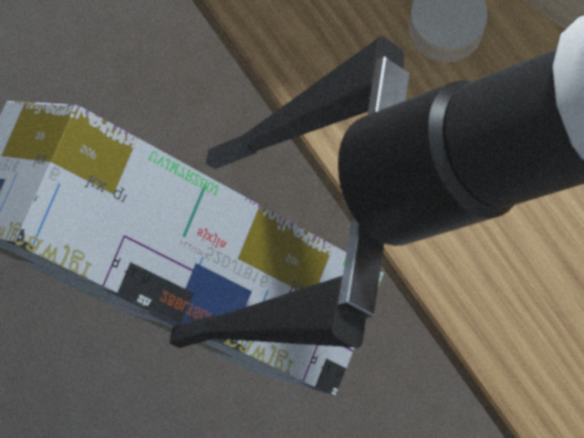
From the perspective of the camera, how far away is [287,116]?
751mm

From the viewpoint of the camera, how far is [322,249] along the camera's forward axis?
31.25 inches

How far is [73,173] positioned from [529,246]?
0.30 meters

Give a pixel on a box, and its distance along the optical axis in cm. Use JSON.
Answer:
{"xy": [154, 234], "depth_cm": 73.7}

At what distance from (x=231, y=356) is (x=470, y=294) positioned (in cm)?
15.4

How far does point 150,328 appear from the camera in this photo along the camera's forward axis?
166.1 cm

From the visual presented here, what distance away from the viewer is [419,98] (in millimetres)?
650

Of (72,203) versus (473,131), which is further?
(72,203)

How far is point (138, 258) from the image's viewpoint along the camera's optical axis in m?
0.73

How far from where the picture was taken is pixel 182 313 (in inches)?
29.52

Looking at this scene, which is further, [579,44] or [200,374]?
[200,374]

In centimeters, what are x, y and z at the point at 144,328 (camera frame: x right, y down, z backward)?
(-15.2, 11.2, -166.1)

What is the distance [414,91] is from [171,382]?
0.78 m

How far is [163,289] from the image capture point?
74.3 centimetres

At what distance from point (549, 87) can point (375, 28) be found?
1.183 ft

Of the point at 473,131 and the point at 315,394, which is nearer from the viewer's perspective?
the point at 473,131

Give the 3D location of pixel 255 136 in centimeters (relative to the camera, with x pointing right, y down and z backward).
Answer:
(-1.7, -3.9, -76.7)

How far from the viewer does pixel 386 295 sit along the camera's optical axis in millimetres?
1672
